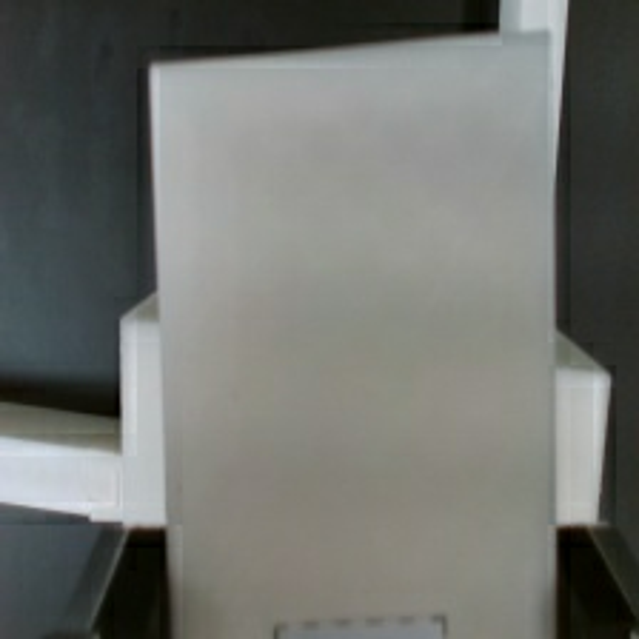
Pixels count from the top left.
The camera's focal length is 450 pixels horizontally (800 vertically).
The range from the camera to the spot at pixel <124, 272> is 25 centimeters.
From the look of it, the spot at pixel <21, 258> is 25 centimeters from the camera.
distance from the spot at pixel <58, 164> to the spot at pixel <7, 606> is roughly 15 centimeters
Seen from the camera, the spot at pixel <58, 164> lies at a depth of 25 centimeters.
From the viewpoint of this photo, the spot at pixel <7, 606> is 26 centimeters away.
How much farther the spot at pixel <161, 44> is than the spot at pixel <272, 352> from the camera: 17 centimeters.
